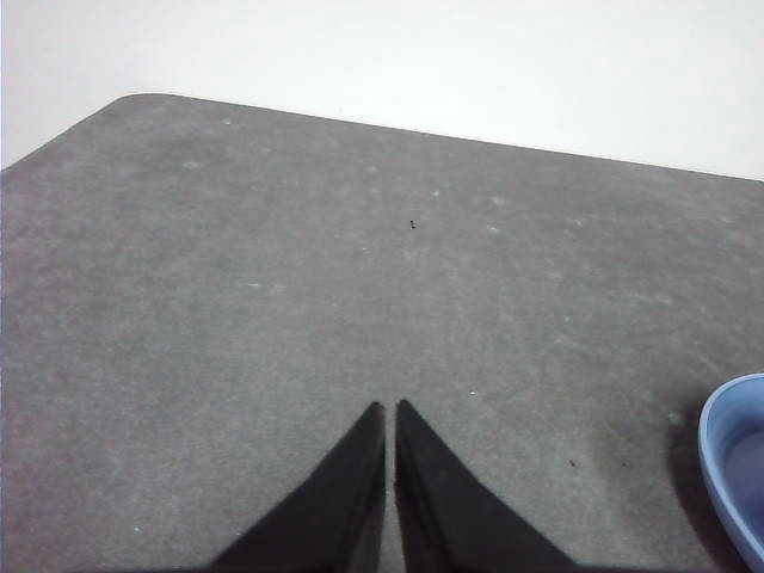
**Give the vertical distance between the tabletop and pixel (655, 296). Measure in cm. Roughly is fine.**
It's 0 cm up.

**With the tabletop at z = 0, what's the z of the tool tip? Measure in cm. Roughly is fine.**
The tips are 12 cm up.

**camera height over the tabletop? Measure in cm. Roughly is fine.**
It's 21 cm up.

